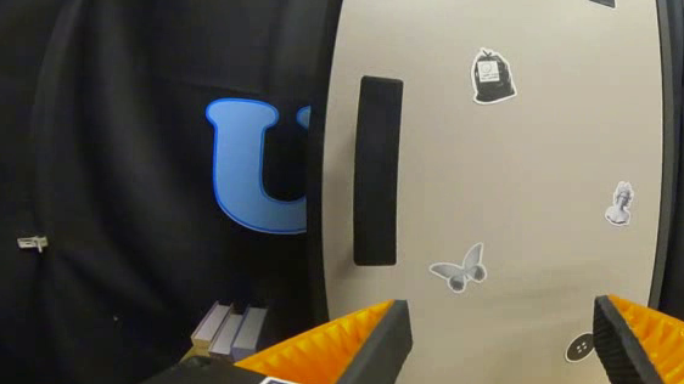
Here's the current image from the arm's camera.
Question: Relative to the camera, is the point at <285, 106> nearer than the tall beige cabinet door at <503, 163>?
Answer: No

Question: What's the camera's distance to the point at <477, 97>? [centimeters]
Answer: 34.0cm

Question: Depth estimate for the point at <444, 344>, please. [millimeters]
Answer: 375mm

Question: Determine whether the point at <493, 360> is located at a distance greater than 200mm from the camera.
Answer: Yes

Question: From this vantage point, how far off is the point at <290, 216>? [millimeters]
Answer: 851mm

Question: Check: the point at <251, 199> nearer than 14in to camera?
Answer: No

